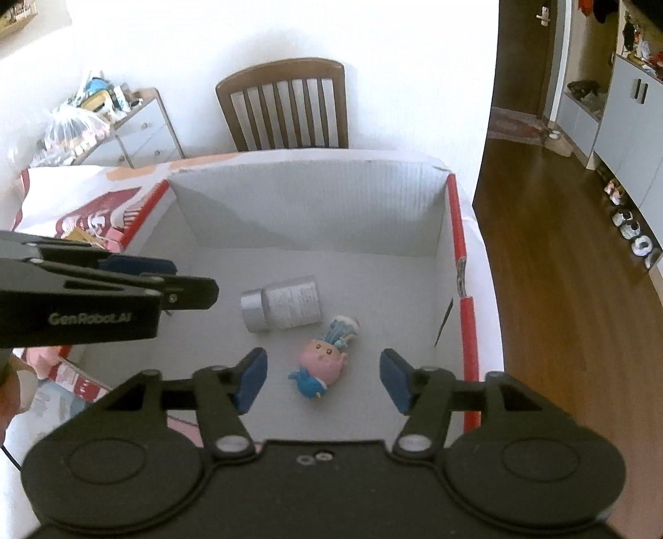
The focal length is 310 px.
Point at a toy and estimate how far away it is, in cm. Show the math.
Pixel: (321, 362)
Edges: (303, 395), (346, 317)
Span in the image = √((346 − 303)² + (395 − 317)²) = 89 px
Actual span ≈ 7.1 cm
Distance from the camera = focal length × actual span ÷ span in the image = 310 × 7.1 ÷ 89 = 24.7 cm
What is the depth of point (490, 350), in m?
0.232
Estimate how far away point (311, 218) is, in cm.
29.6
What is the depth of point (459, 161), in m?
1.088
